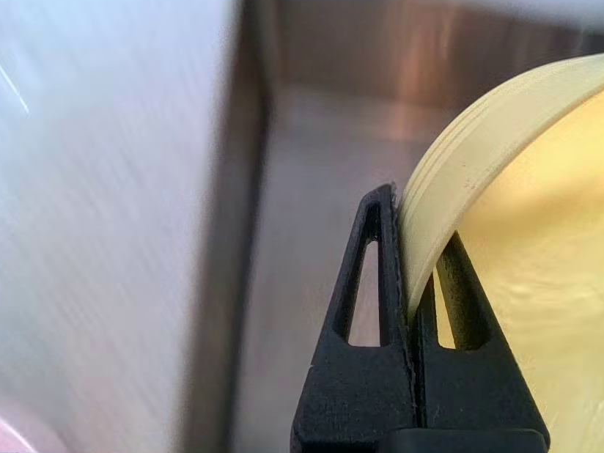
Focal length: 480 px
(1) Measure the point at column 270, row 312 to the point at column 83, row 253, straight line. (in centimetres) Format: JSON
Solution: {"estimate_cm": 24.1}
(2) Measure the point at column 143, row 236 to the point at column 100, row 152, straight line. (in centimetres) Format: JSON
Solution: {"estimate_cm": 5.2}
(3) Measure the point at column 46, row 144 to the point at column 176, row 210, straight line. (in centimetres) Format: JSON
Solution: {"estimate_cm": 7.7}
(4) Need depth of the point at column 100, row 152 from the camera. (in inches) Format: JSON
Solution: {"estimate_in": 10.5}
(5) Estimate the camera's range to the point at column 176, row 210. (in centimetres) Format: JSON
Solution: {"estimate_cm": 26.5}
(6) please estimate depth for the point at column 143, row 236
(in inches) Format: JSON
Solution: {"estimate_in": 10.3}
